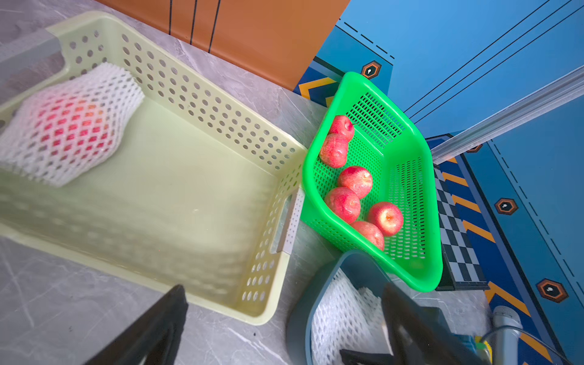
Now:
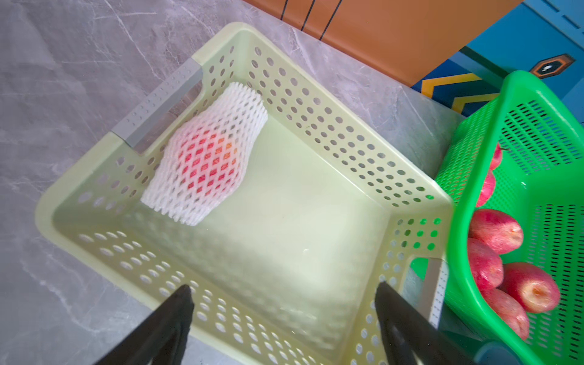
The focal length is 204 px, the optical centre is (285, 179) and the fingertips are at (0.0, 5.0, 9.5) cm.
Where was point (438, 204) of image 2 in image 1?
[298, 153]
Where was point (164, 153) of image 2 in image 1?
[15, 114]
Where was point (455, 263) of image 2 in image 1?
[306, 188]
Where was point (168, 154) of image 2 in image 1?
[20, 111]
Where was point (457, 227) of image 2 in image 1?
[306, 161]
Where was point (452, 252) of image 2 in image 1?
[304, 181]
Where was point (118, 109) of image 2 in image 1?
out of view
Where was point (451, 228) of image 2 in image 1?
[303, 164]
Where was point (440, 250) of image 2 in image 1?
[299, 182]
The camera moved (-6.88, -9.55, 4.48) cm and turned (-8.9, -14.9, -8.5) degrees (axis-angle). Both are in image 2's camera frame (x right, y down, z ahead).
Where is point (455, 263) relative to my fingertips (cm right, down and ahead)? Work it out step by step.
In image 1: (306, 188)
Lens distortion: small
Corrected for the turn = (306, 188) rotated by (8.9, 14.9, 8.5) degrees = (363, 163)
Shift in y = 163 - 263 = -100 px
Pixels from centre = 163 - 179 = -16 px
Depth = (focal length * move down - pixels from centre * move ahead) / shift = (204 * (-9.55) - (-16) * 4.48) / (-100) = (-1948.2 - (-71.68)) / (-100) = -1876.52 / (-100) = 18.8 cm
Right of the camera ≈ 15.7 cm
Down from the camera ≈ 7.3 cm
Offset = (right, down, depth) - fingertips = (15.7, 7.3, 18.8) - (0.0, 5.0, 9.5) = (15.7, 2.3, 9.3) cm
Is that point where the fingertips would close? no
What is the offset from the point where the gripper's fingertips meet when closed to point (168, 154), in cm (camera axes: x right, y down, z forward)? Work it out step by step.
In image 1: (20, 111)
Lens distortion: small
Corrected for the turn = (20, 111) rotated by (8.9, 14.9, 8.5) degrees = (128, 66)
Shift in y = 66 - 154 = -88 px
Pixels from centre = 66 - 179 = -113 px
Depth = (focal length * move down - pixels from centre * move ahead) / shift = (204 * (-9.55) - (-113) * 4.48) / (-88) = (-1948.2 - (-506.24)) / (-88) = -1441.96 / (-88) = 16.4 cm
Right of the camera ≈ -9.3 cm
Down from the camera ≈ -1.8 cm
Offset = (right, down, depth) - fingertips = (-9.3, -1.8, 16.4) - (0.0, 5.0, 9.5) = (-9.3, -6.8, 6.9) cm
Is that point where the fingertips would close? no
